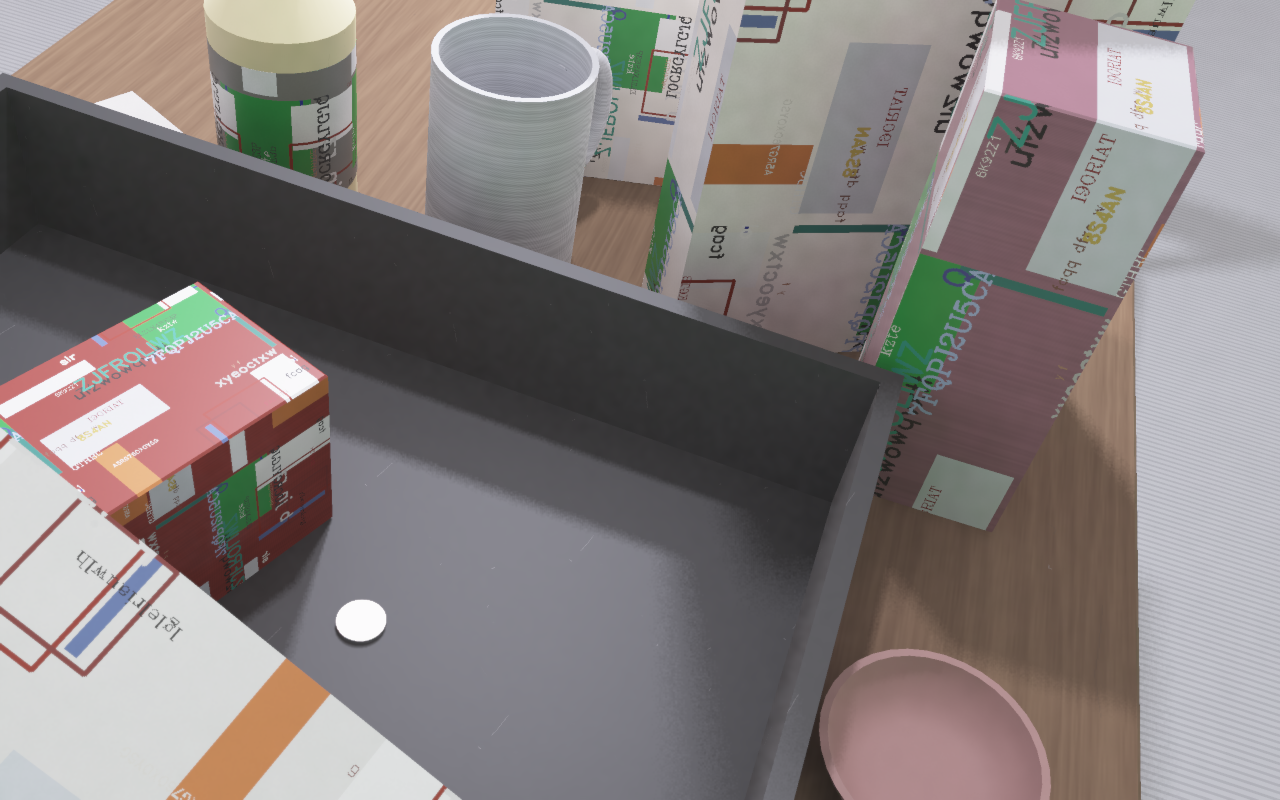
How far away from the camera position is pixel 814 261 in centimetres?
55.3

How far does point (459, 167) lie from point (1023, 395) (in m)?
0.257

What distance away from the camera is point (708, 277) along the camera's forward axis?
1.792 ft

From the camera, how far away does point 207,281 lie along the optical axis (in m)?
0.562

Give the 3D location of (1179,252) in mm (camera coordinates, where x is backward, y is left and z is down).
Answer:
(-2020, -879, -240)

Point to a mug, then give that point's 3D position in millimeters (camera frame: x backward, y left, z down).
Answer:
(513, 141), at (-529, 54, -110)

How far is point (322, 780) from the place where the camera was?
0.274 m

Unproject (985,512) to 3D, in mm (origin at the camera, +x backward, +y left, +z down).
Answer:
(-525, -146, 48)

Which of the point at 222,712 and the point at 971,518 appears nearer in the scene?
the point at 222,712

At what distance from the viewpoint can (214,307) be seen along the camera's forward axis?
0.441 meters

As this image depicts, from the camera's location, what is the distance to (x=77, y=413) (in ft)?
1.304

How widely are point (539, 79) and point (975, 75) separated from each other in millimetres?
221

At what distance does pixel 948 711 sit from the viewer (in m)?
0.455

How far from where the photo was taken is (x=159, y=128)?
0.519 meters

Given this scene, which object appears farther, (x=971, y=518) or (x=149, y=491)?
(x=971, y=518)

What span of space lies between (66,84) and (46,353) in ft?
0.694

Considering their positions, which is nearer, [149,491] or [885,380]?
[149,491]

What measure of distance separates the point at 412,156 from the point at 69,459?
1.043 feet
